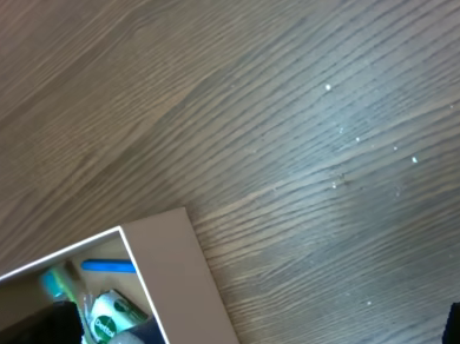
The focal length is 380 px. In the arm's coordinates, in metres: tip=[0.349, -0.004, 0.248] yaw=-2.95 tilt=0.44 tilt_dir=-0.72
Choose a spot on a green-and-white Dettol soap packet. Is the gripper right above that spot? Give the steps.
Green-and-white Dettol soap packet: at (115, 315)
Going straight down, the gripper lands at: (338, 199)
Offset right in the picture ≈ -0.220 m
Offset up in the picture ≈ -0.125 m
Picture right, in the arm's axes = (cos(yaw), sin(yaw)) = (cos(-2.95), sin(-2.95)) = (-0.982, -0.190)
Picture up, in the arm's axes = (-sin(yaw), cos(yaw)) = (0.190, -0.982)
Move = offset right * picture right + offset up * picture up = -0.220 * (-0.982, -0.190) + (-0.125) * (0.190, -0.982) = (0.192, 0.165) m
Goal = tip + move = (0.349, -0.004) + (0.192, 0.165) = (0.541, 0.161) m
Distance to move = sqrt(0.192^2 + 0.165^2) = 0.253 m
Lined up (within 0.02 m)? 0.253 >= 0.02, so no
